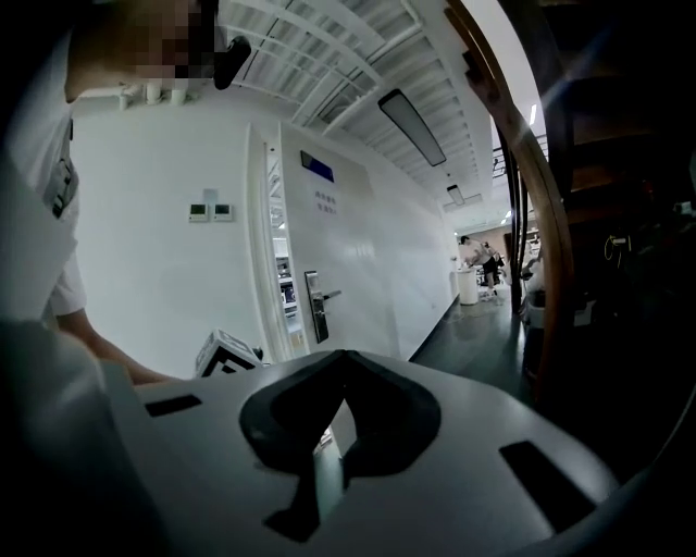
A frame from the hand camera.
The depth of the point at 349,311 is 0.94 m.
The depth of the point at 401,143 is 1.59 m.
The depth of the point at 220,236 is 0.60 m.
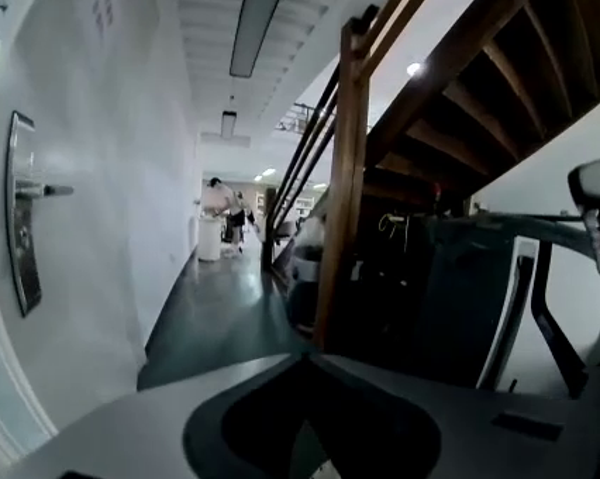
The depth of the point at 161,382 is 0.93 m.
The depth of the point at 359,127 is 1.16 m.
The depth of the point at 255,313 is 1.90 m.
